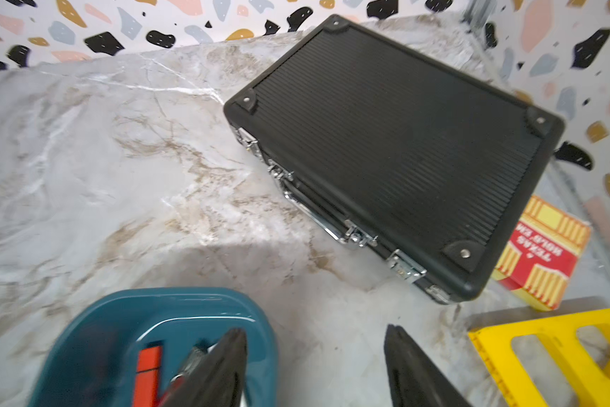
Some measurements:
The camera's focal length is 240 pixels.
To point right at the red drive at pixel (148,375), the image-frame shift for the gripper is down.
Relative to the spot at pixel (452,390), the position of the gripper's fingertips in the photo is higher.
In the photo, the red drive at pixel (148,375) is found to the left of the gripper.
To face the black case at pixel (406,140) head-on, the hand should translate 83 mm to the right and 37 mm up.
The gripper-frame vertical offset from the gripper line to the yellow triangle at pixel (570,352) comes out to 97 mm down.
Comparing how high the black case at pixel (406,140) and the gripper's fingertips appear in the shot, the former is higher.
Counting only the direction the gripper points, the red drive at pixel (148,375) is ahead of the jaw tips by 58 mm.
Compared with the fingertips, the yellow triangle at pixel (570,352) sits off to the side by 203 mm to the right.
